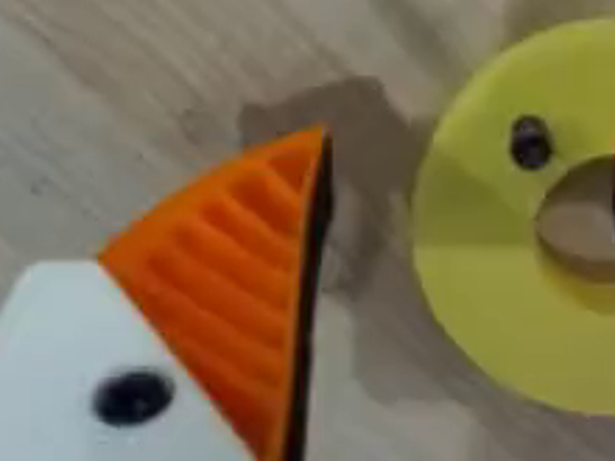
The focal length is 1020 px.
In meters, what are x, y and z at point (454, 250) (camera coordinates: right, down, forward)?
(0.032, 0.004, 0.223)

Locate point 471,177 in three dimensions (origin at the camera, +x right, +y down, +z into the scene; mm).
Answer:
(35, -11, 215)

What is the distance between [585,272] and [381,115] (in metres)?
0.06

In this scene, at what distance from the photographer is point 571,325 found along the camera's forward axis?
0.734ft

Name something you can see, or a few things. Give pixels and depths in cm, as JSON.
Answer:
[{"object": "yellow disc", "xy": [482, 238], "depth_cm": 22.0}, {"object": "screw", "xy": [532, 143], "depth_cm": 20.9}]

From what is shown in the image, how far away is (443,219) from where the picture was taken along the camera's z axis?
22.1 cm

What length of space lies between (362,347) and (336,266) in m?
0.02

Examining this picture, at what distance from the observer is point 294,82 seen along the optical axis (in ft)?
0.76

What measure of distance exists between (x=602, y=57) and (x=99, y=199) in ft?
0.41

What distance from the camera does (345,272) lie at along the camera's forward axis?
0.25 meters

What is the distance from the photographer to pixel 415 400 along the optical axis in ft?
0.85

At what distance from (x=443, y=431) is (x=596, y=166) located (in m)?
0.08

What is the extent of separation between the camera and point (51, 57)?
242 mm

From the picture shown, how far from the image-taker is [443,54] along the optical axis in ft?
0.73

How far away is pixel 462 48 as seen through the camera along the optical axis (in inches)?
8.68
